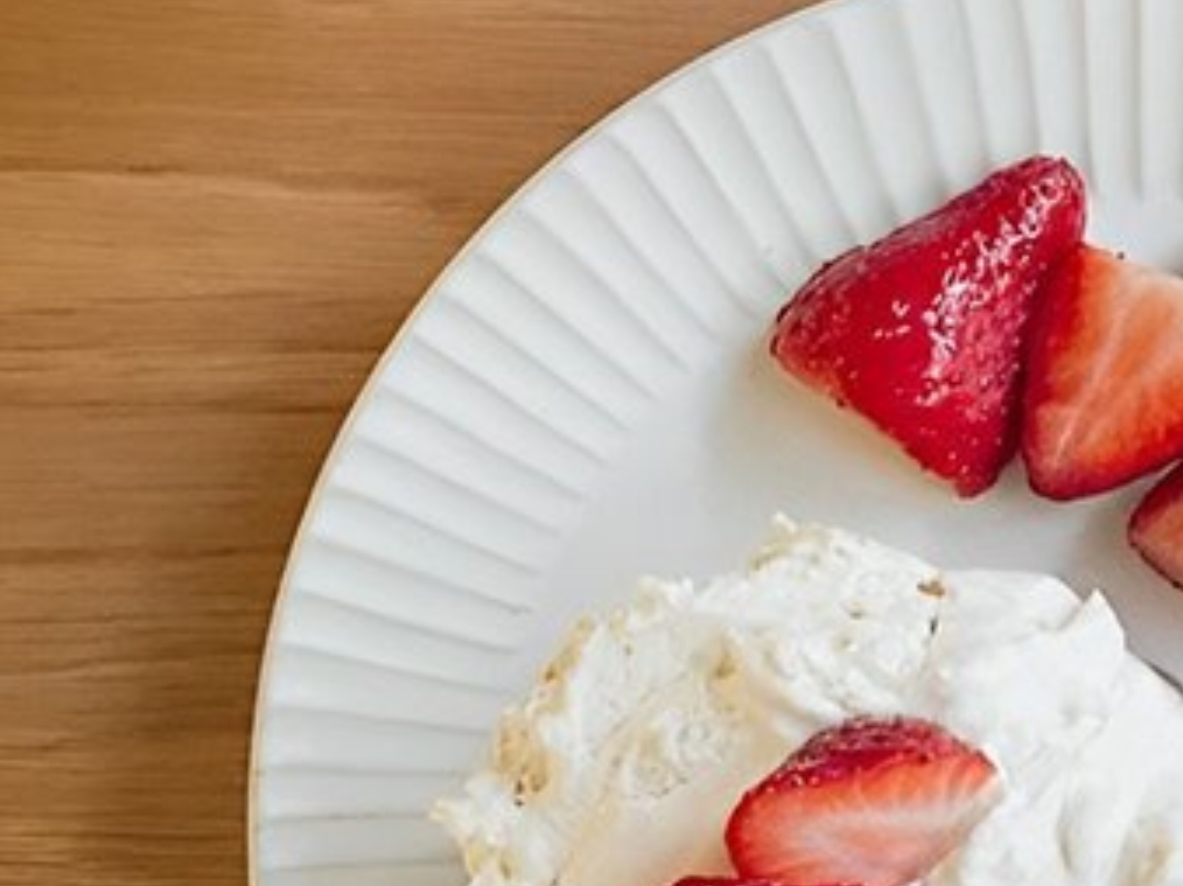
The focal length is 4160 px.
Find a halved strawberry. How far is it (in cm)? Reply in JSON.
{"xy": [939, 320], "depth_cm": 54.5}
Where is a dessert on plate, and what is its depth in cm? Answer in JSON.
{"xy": [1062, 863], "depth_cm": 51.4}
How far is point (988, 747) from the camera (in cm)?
51.2
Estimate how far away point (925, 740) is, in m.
0.507
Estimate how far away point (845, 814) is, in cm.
50.0
